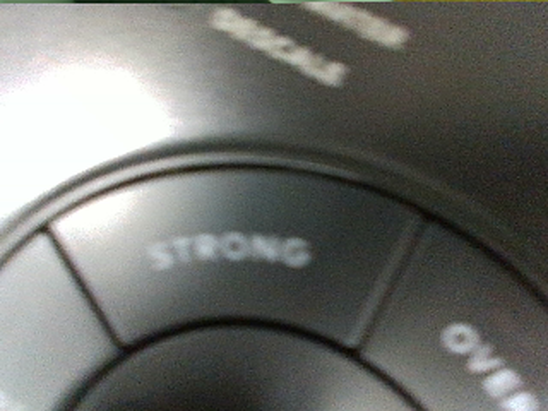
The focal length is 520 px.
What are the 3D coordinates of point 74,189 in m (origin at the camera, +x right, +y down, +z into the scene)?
(-0.018, -0.001, 0.047)

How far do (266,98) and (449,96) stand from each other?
15 mm

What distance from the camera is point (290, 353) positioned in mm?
44

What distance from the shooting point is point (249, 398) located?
0.04 meters

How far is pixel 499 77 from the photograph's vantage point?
0.04 m

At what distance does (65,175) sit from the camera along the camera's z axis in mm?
47

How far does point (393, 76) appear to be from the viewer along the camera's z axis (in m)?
0.04

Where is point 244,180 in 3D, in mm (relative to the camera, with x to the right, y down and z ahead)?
(-3, -2, 44)

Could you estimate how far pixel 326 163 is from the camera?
44 mm

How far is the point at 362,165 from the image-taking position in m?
0.04

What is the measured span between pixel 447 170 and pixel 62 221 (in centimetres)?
3.3

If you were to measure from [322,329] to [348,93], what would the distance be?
0.065ft

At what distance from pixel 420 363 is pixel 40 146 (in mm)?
38

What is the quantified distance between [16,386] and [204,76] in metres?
0.03

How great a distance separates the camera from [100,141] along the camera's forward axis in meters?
0.05

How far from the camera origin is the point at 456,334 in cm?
4.2

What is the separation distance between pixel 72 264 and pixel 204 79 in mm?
20

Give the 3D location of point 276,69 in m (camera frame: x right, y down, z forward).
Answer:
(-0.001, -0.011, 0.044)
